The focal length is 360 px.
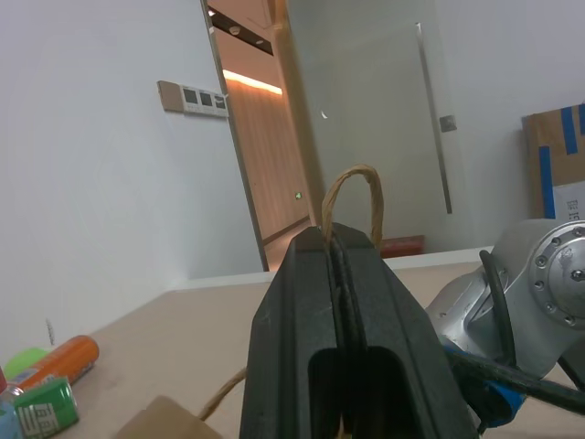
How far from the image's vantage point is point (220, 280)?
2.982ft

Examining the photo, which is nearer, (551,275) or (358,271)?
(358,271)

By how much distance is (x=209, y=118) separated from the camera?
1.160 m

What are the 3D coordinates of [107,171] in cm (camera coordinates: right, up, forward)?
(-42.2, 11.3, 82.0)

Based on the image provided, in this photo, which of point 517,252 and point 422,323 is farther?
point 517,252

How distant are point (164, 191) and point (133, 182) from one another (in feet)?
0.285

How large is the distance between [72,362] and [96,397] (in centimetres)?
8.0

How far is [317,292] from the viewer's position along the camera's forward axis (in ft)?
0.219

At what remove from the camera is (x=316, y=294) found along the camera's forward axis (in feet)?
0.218

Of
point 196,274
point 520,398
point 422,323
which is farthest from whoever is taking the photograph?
point 196,274

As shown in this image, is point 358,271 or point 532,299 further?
point 532,299

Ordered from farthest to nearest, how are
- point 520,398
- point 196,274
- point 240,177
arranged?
1. point 240,177
2. point 196,274
3. point 520,398

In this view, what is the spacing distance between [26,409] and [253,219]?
3.129 ft

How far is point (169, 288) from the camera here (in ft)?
2.999

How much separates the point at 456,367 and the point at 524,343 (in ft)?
0.238

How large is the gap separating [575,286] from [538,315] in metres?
0.024

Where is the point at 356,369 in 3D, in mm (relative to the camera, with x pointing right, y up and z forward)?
(11, -26, 62)

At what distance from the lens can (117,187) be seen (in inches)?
32.81

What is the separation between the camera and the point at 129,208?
33.42 inches

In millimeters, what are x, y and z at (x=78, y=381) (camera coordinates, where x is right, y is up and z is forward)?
(-313, -236, 521)

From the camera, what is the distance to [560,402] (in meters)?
0.143

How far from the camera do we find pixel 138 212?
867 millimetres

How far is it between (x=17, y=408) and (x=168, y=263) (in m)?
0.540
